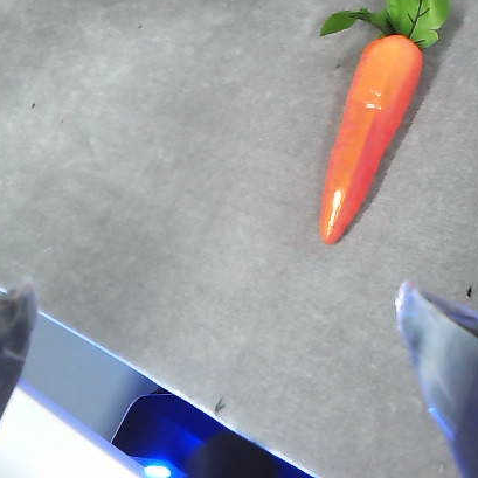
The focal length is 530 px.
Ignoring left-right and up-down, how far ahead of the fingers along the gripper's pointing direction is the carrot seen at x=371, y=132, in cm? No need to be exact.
approx. 20 centimeters

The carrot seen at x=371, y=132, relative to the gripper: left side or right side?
right

